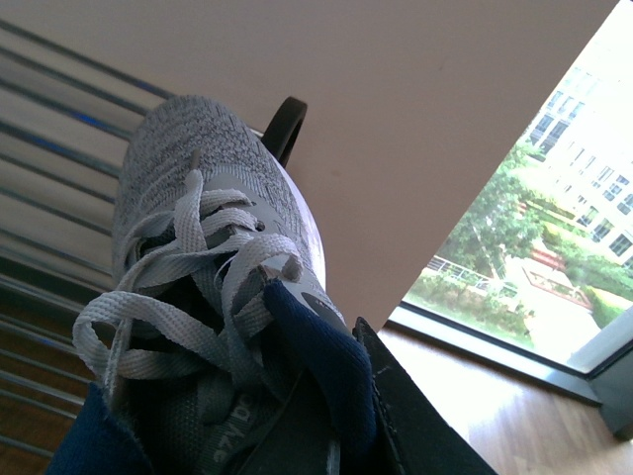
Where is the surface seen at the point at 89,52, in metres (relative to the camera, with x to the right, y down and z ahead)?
(-0.235, -0.196, 0.403)

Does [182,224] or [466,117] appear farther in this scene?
[466,117]

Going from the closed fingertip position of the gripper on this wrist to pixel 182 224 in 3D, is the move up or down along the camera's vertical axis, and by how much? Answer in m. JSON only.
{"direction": "up", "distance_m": 0.027}

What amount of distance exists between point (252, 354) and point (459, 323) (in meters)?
1.328

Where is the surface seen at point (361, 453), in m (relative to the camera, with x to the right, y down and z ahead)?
(0.007, 0.034, 0.064)

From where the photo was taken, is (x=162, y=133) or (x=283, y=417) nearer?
(x=283, y=417)

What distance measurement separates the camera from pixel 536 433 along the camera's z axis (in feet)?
3.872

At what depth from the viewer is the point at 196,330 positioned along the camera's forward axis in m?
0.089

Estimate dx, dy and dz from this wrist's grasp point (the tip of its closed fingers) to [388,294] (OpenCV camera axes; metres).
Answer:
(0.084, 0.045, 0.407)

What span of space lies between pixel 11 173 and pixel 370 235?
460 millimetres

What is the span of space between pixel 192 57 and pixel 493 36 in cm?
28.7

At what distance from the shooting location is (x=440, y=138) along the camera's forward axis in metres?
0.401

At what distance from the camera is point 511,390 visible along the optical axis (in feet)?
4.199

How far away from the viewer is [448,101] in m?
0.383

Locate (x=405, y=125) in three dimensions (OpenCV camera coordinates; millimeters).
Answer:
(89, -119, 399)

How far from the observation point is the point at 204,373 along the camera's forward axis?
0.294 ft

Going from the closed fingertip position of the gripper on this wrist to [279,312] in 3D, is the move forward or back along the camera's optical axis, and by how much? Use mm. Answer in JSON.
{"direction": "back", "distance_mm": 24}

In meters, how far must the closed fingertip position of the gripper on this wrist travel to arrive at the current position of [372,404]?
0.035

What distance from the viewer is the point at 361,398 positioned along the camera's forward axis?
65 millimetres

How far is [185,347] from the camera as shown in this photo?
0.087 meters

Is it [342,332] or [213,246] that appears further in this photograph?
[213,246]

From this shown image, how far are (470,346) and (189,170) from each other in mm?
1316

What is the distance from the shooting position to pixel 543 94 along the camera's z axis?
1.214ft

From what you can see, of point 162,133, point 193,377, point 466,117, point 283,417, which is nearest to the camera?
point 283,417

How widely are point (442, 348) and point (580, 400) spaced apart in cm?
54.5

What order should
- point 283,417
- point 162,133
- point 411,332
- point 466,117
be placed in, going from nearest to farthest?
1. point 283,417
2. point 162,133
3. point 466,117
4. point 411,332

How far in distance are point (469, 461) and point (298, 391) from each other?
29 mm
